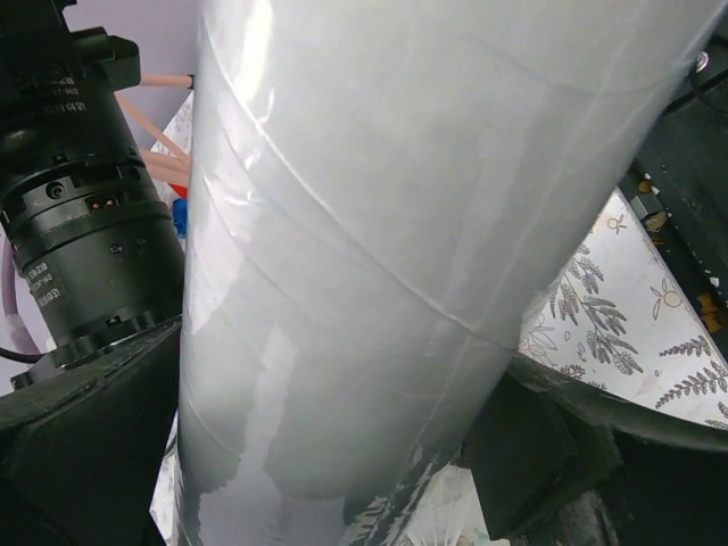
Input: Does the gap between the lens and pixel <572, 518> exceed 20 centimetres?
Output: No
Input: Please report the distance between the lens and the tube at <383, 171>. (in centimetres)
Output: Maybe 6.1 centimetres.
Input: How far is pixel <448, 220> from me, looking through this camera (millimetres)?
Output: Depth: 64 millimetres.
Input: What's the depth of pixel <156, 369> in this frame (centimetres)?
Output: Looks like 12.2 centimetres.
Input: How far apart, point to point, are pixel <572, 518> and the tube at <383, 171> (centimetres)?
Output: Close to 6.4 centimetres.
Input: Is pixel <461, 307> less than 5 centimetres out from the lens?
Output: No
